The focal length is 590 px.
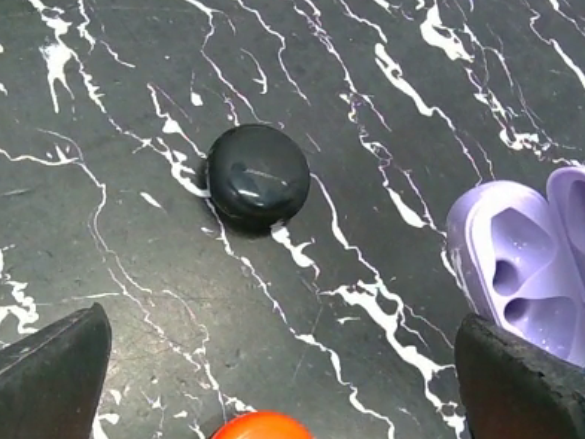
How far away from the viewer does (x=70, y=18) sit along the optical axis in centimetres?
27.9

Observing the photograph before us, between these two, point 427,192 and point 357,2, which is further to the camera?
point 357,2

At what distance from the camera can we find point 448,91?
357 millimetres

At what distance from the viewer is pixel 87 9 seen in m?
0.28

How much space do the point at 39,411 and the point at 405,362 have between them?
200 mm

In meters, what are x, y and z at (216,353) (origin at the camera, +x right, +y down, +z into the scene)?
(-0.032, 0.057, 0.244)

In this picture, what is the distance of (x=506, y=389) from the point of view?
11.2cm

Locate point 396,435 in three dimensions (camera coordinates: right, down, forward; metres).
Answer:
(0.047, 0.098, 0.260)

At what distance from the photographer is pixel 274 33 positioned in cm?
32.3

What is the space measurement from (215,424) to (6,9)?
20.8cm

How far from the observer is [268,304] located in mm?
261

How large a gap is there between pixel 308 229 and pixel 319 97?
0.08 m

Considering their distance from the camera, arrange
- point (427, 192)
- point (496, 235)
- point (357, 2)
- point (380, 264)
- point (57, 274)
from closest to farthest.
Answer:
point (496, 235) → point (57, 274) → point (380, 264) → point (427, 192) → point (357, 2)

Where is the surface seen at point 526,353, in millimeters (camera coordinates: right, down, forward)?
(45, 26, 112)

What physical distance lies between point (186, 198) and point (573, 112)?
0.28m

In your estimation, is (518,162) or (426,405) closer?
(426,405)

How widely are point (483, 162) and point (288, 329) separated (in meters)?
0.17

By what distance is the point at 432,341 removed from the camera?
0.940ft

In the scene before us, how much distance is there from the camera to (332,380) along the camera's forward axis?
0.849 ft

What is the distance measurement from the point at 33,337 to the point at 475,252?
3.83 inches

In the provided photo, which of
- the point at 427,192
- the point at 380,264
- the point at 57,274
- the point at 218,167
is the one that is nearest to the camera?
the point at 57,274

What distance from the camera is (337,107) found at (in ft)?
1.05

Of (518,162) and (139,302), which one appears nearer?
(139,302)
